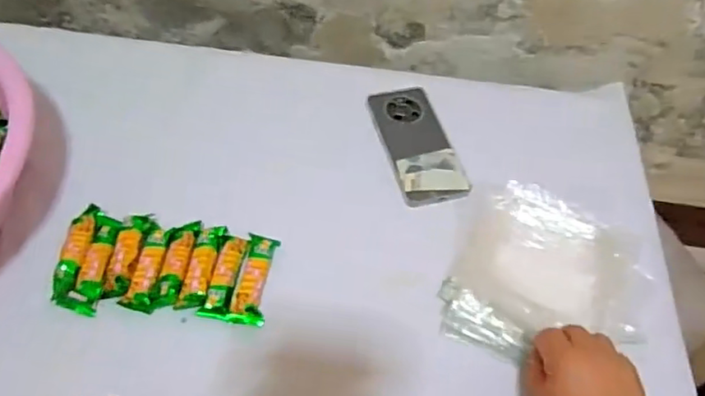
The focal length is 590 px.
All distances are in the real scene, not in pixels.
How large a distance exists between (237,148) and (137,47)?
0.197 metres

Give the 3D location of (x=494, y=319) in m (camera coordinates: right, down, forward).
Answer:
(0.128, 0.110, 0.531)

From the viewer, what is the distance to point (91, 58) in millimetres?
710

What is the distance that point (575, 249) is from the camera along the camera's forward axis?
578mm

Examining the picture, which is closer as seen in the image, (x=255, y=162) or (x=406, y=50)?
(x=255, y=162)

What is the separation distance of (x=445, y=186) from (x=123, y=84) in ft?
1.328

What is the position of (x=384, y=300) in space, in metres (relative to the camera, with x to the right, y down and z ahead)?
(0.031, 0.097, 0.558)

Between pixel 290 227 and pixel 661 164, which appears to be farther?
pixel 661 164

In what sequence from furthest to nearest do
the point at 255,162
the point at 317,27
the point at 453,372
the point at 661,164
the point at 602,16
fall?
1. the point at 661,164
2. the point at 317,27
3. the point at 602,16
4. the point at 255,162
5. the point at 453,372

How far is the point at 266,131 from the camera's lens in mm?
708

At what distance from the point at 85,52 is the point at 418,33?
456 mm

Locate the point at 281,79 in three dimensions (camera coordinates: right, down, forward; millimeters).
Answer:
(-90, -150, 739)

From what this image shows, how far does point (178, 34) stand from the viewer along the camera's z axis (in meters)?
0.908

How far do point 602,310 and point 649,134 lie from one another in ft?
1.782

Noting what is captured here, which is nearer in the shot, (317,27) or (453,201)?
(453,201)

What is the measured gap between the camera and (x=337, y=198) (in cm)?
63.3

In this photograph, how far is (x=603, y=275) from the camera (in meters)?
0.560

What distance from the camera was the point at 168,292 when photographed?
20.58 inches

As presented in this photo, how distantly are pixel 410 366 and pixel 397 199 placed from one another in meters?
0.182

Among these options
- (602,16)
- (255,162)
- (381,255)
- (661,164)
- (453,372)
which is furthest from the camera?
(661,164)

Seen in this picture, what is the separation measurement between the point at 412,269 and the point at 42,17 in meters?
0.734

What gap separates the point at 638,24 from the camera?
808 millimetres

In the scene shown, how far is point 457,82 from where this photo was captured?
74.0 cm
